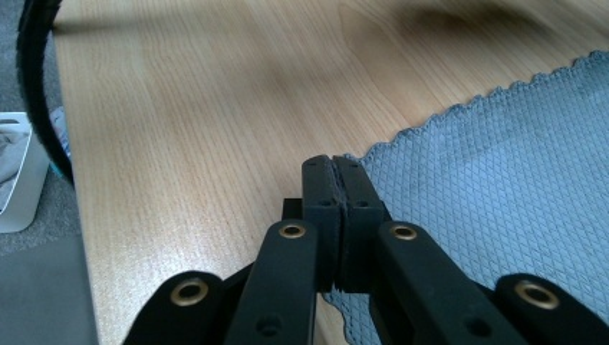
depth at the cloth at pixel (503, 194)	11 cm
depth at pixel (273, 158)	12 cm
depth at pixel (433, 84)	15 cm
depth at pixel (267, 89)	14 cm
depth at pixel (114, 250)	10 cm
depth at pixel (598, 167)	12 cm
